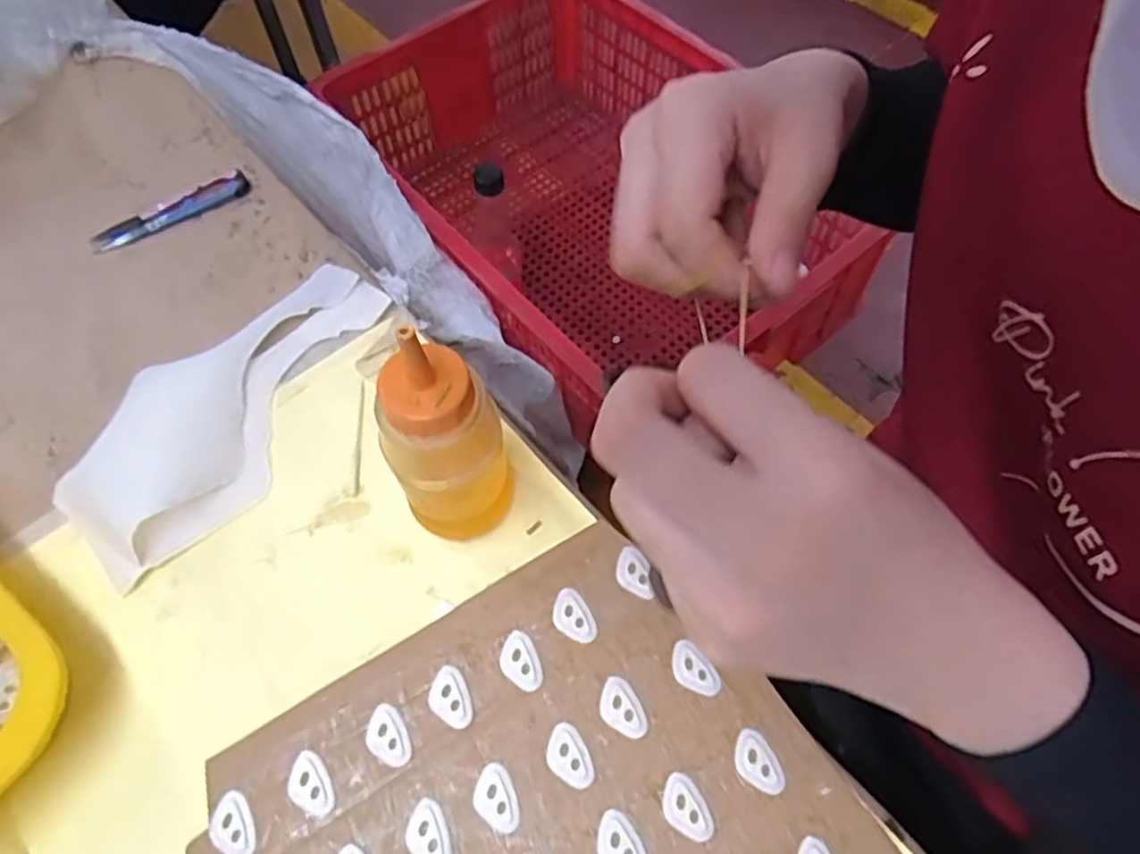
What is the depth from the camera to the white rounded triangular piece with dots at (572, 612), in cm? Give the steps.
Edge pixels: (559, 592), (592, 642)
Physical size across the view ≈ 2.7 cm
Size in pixels = √((592 - 559)² + (642 - 592)²) = 60 px
Focal length ≈ 720 px
Depth = focal length × physical size / size in pixels = 720 × 2.7 / 60 = 32.4 cm
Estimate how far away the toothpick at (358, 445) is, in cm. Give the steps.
Edge pixels: (362, 380), (355, 497)
Physical size across the view ≈ 6.1 cm
Size in pixels = √((362 - 355)² + (497 - 380)²) = 117 px
Depth = focal length × physical size / size in pixels = 720 × 6.1 / 117 = 37.5 cm
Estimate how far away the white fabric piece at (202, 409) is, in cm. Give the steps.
Edge pixels: (71, 522), (391, 300)
Physical size across the view ≈ 20.8 cm
Size in pixels = √((391 - 71)² + (522 - 300)²) = 389 px
Depth = focal length × physical size / size in pixels = 720 × 20.8 / 389 = 38.5 cm
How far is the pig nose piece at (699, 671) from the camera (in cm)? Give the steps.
Edge pixels: (673, 647), (717, 693)
Physical size across the view ≈ 2.8 cm
Size in pixels = √((717 - 673)² + (693 - 647)²) = 64 px
Depth = focal length × physical size / size in pixels = 720 × 2.8 / 64 = 31.5 cm
